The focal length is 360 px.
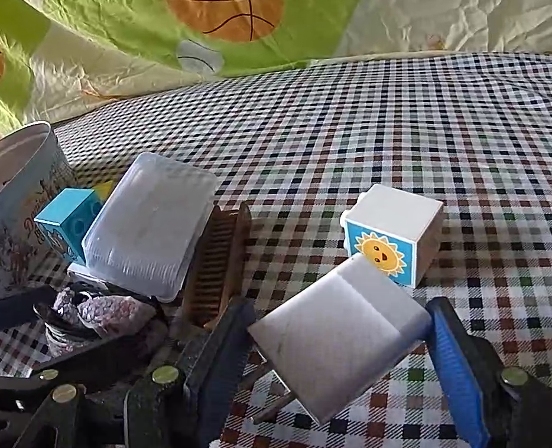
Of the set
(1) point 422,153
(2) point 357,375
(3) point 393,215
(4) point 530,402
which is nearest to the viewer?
(4) point 530,402

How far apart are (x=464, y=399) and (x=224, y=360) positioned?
0.195 ft

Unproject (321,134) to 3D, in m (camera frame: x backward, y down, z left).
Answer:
(-0.295, -0.075, -0.037)

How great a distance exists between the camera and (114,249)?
0.166 meters

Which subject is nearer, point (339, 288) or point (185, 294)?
point (339, 288)

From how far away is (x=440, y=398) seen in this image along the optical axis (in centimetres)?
11.7

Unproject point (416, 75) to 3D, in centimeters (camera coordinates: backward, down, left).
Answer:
(-36.0, -16.7, -15.4)

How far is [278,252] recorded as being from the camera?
0.657 ft

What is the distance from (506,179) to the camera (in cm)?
20.1

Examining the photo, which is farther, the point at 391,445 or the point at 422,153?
the point at 422,153

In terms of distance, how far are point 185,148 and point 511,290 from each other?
0.293m

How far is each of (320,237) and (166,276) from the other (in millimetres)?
87

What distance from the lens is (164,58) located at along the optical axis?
47.3 cm

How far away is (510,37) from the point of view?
0.339 metres

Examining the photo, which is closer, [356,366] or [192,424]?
[192,424]

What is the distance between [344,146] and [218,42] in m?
0.279

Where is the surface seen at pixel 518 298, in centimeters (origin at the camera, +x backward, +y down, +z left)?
(-13.8, 3.6, -11.0)

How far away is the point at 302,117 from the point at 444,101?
0.449 ft

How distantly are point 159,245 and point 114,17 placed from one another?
1.410 ft

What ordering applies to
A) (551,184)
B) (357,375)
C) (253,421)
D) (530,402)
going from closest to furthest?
1. (530,402)
2. (357,375)
3. (253,421)
4. (551,184)

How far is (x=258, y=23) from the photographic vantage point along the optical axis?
16.08 inches

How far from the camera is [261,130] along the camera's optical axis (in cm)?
32.6

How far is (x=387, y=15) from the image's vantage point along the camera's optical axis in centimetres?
37.5
